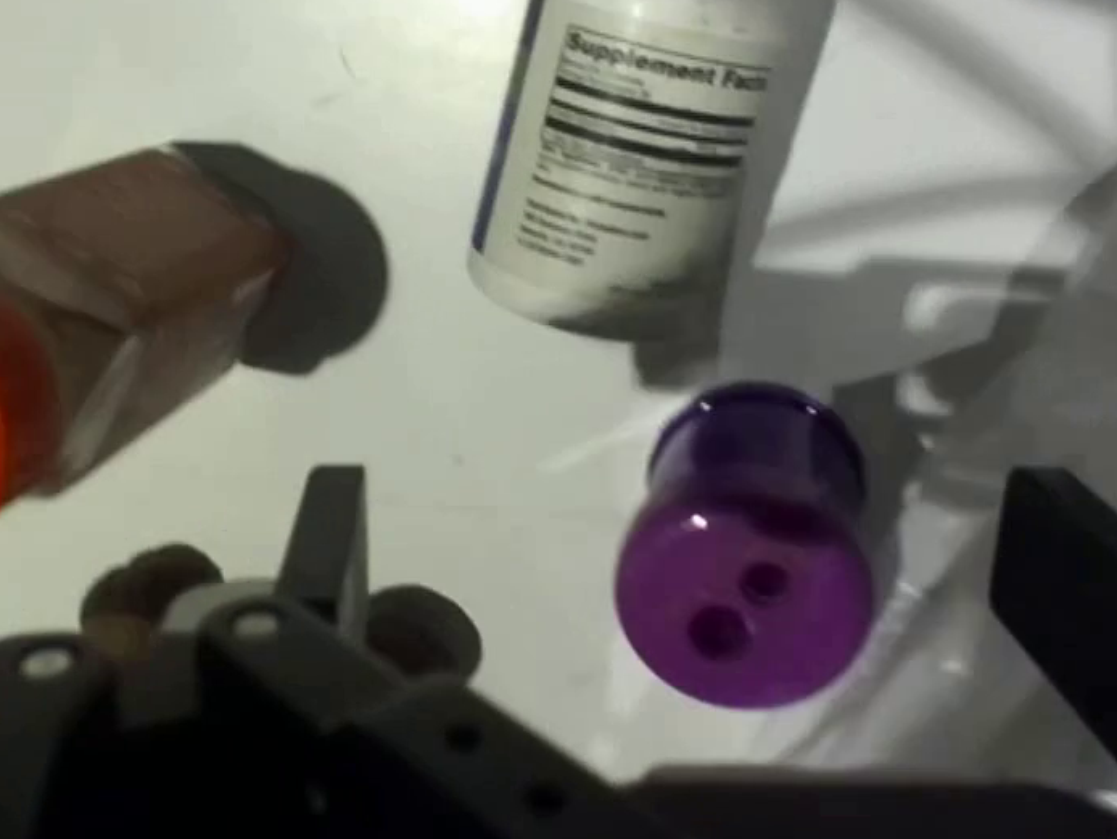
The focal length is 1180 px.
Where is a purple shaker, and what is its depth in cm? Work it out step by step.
Position in the image: (741, 566)
Opposite edges: (640, 510), (873, 585)
Apparent size = sqrt((873 - 640)**2 + (585 - 510)**2) = 245 px
True size ~ 4.1 cm
Depth = focal length * true size / apparent size = 1180 * 4.1 / 245 = 19.7 cm
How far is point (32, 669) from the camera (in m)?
0.105
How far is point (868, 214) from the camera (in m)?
0.234
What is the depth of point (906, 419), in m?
0.246
